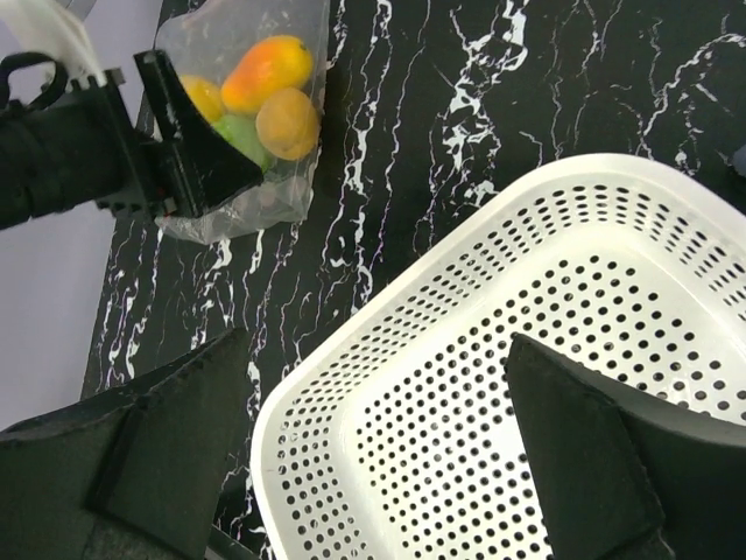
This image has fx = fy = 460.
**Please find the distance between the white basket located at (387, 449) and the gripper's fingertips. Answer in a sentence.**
The distance from the fingertips to the white basket is 0.265 m.

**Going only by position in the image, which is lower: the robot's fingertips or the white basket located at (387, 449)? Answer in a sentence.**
The white basket located at (387, 449) is lower in the image.

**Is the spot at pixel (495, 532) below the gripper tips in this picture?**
Yes.

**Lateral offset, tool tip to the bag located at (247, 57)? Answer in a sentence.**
For the fingers to line up with the bag, the hand should shift 0.129 m to the left.

